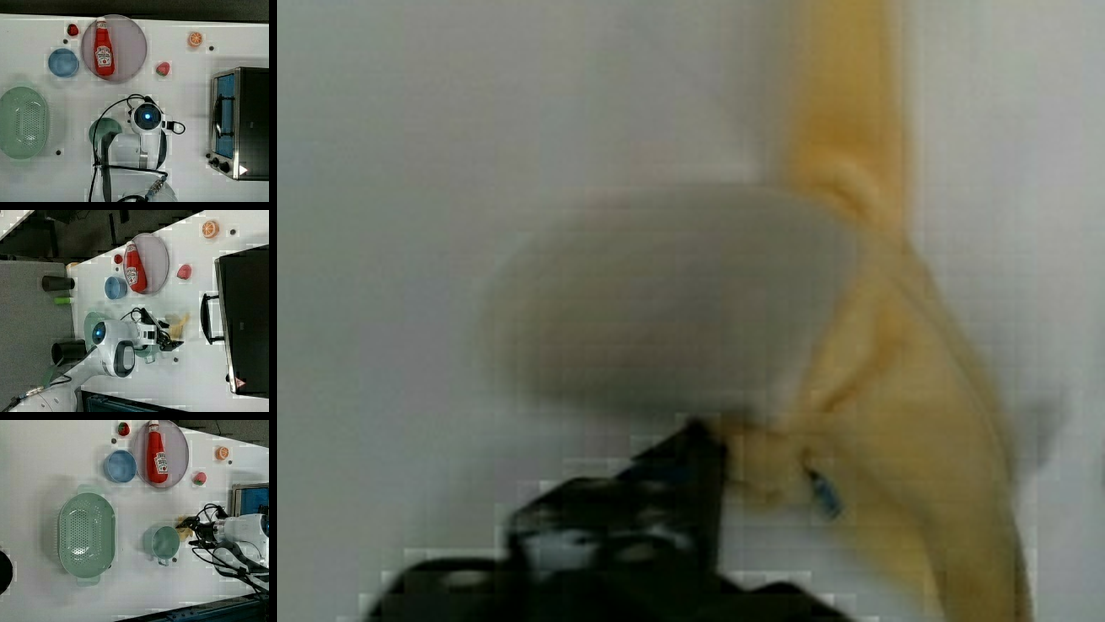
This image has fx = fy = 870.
Question: From the camera, how far is the pale-yellow banana @ (898, 414)?
Answer: Around 167 mm

Question: What is the true 3D distance from the pale-yellow banana @ (898, 414) to pixel (832, 536)?
Answer: Around 27 mm

Question: So is pixel (832, 536) further from the camera than 300 mm, would you say? Answer yes or no.
Answer: No

Question: Along the viewing direction, how far away is pixel (880, 187)?
Answer: Around 162 mm

